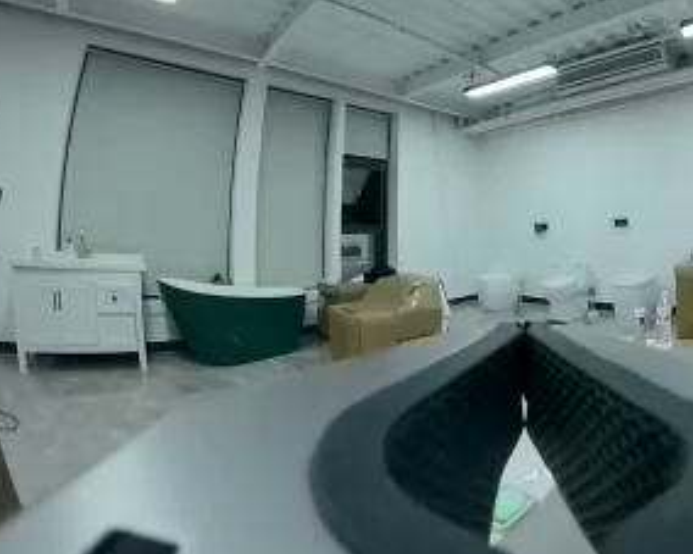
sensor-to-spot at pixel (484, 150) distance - 4.90 m.
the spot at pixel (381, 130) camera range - 4.47 m.
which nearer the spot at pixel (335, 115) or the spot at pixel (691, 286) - The spot at pixel (691, 286).
